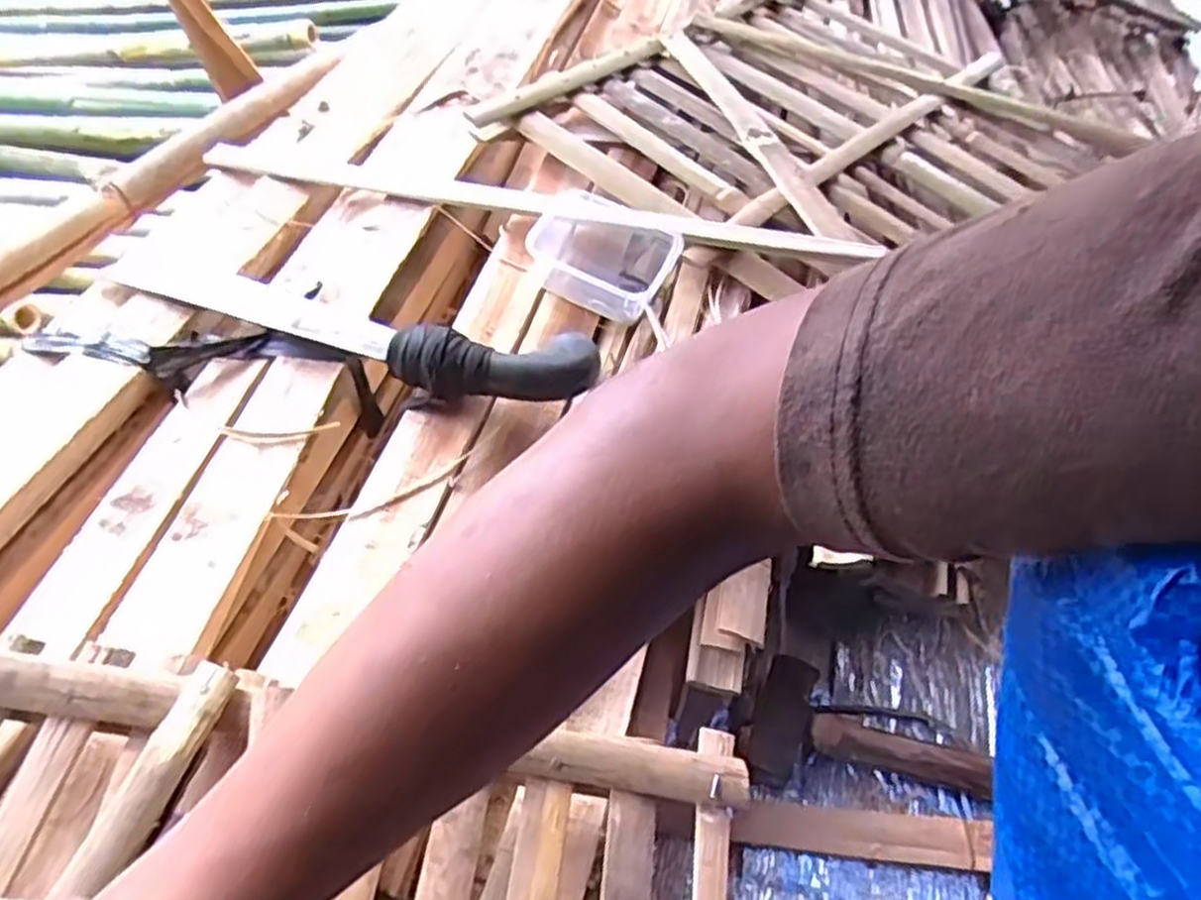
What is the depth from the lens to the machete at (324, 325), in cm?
56.6
